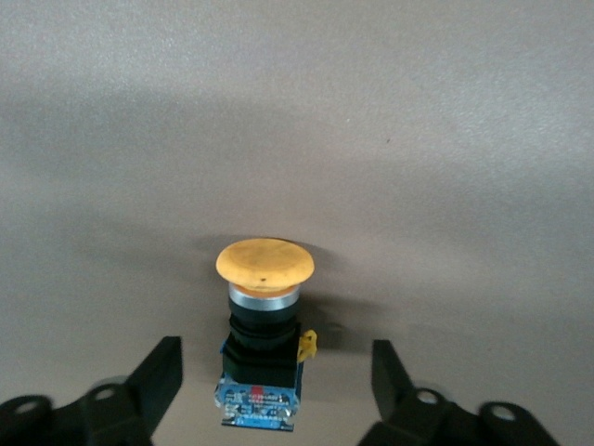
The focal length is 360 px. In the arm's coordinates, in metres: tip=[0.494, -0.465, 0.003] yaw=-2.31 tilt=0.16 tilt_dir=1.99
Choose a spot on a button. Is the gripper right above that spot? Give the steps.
Button: pixel (264, 326)
Spot straight below the gripper: (277, 363)
Error right in the picture ~ -0.003 m
Error up in the picture ~ 0.027 m
Picture right, in the arm's axes = (cos(yaw), sin(yaw)) = (cos(-2.31), sin(-2.31)) = (-0.674, -0.739)
Picture up, in the arm's axes = (-sin(yaw), cos(yaw)) = (0.739, -0.674)
Move = error right * picture right + error up * picture up = -0.003 * (-0.674, -0.739) + 0.027 * (0.739, -0.674) = (0.022, -0.016) m
Goal = tip + move = (0.494, -0.465) + (0.022, -0.016) = (0.516, -0.481) m
Length of the move = sqrt(0.022**2 + (-0.016)**2) = 0.027 m
Lined up (within 0.02 m)? 0.027 >= 0.02, so no
